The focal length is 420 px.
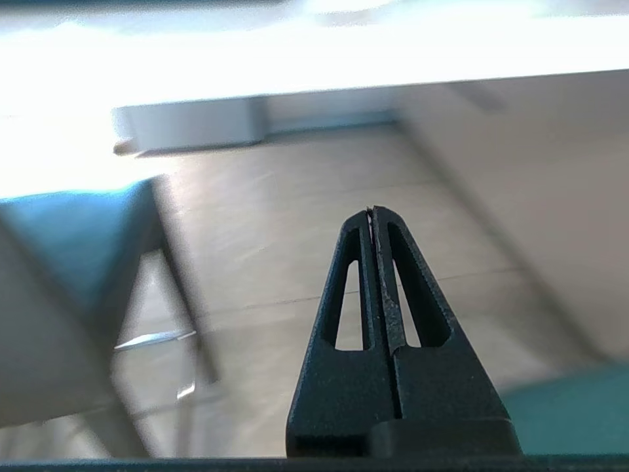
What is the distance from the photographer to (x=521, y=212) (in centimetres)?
125.4

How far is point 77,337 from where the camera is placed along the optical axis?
390 millimetres

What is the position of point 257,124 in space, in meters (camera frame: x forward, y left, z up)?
(2.171, 0.283, 0.571)

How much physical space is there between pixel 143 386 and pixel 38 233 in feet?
2.082

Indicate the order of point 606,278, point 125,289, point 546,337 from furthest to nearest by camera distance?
point 546,337
point 606,278
point 125,289

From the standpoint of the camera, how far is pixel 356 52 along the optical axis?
1.035 ft

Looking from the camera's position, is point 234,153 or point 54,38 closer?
point 54,38

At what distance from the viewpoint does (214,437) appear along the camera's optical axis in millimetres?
983

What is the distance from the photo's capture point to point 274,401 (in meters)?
1.048

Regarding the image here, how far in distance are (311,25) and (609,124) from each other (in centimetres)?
86.8

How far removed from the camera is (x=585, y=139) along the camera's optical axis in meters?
0.957

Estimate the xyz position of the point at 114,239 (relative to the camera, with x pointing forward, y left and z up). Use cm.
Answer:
(58.8, 26.9, -0.5)

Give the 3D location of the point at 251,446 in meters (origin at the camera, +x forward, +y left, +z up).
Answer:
(0.960, 0.138, -0.476)

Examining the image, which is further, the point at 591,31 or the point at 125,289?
the point at 125,289

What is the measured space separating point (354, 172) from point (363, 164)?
88 millimetres

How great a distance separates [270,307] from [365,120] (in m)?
1.417

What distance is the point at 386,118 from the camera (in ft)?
7.708

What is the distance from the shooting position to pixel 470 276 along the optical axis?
137.5cm

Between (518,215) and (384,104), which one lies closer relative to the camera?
(518,215)

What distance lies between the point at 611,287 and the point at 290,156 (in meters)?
1.555

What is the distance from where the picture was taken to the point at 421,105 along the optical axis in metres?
1.948

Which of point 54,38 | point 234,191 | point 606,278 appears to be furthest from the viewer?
point 234,191

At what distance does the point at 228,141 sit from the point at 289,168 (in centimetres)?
38.5
